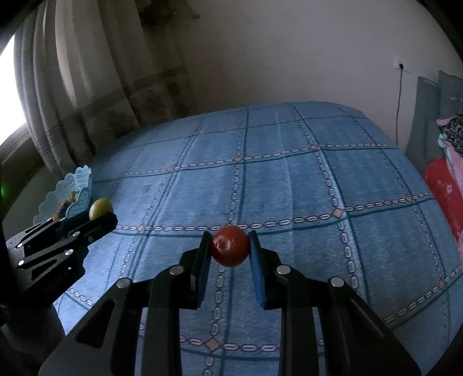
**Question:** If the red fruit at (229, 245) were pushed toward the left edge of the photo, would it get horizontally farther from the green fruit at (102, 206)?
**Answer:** no

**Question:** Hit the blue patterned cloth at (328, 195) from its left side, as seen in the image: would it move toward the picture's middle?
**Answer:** no

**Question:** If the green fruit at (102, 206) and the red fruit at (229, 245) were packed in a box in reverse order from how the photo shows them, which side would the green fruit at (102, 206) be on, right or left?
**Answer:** right

